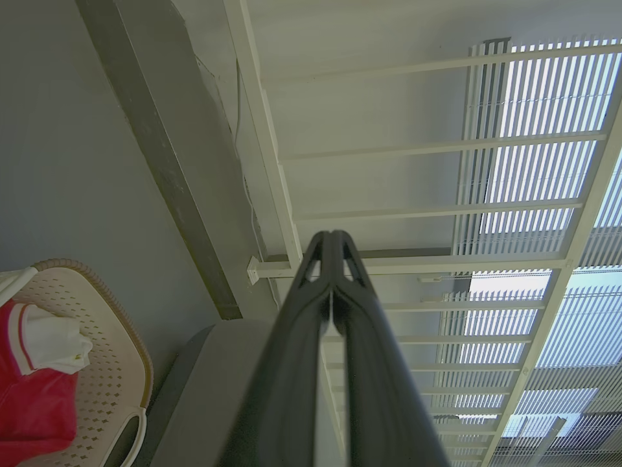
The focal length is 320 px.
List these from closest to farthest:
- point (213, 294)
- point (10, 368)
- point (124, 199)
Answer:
1. point (10, 368)
2. point (124, 199)
3. point (213, 294)

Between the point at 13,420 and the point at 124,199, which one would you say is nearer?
the point at 13,420

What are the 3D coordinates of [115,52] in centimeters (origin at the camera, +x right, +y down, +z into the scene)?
(-35.1, -32.4, 55.4)

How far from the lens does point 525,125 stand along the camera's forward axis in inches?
29.23

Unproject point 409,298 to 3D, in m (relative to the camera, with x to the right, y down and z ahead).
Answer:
(0.367, 0.242, 1.181)

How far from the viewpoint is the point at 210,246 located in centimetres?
81.6

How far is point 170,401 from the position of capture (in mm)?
612

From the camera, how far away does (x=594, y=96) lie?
0.681 meters

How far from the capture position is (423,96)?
0.865 m

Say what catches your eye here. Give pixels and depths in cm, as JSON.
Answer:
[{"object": "basket", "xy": [113, 362], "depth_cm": 47.4}]

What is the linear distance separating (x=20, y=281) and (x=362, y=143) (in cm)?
85.8

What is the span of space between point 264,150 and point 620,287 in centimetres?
129.2

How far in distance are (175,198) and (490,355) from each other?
1.229 m

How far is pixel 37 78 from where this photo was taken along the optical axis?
1.477 feet

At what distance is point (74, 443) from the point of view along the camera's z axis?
16.38 inches

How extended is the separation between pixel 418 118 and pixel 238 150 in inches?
21.59

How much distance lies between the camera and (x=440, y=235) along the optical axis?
105.9 centimetres

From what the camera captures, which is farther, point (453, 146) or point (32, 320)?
point (453, 146)
